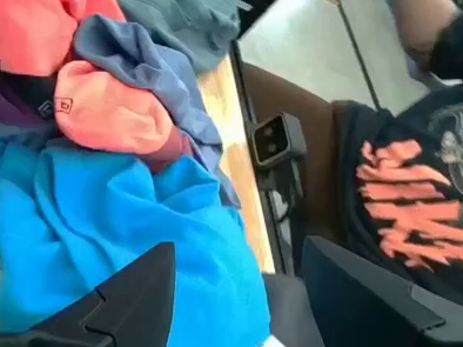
Prompt: Are the gripper fingertips closer than 10 inches to the red soft garment at (4,18)? Write 1 for yes and 0 for no.
Response: 1

Prompt: how far is the blue-grey garment at (113,44) off the gripper line vertically in the hand cam
[inches]
Response: Up: 2.4 inches

Prompt: What is the depth gap between the gripper fingertips and the blue-grey garment at (113,44), along the approach direction only in inches?
Response: 6.9 inches

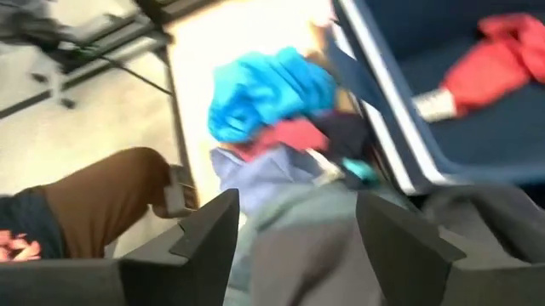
Prompt: Are the gripper fingertips closer than 19 inches to the red garment at (295,133)? Write 1 for yes and 0 for no.
Response: 1

Prompt: What is the depth gap between the gripper fingertips and the bright-blue garment at (271,87), along the approach direction only in inches?
Response: 12.7 inches

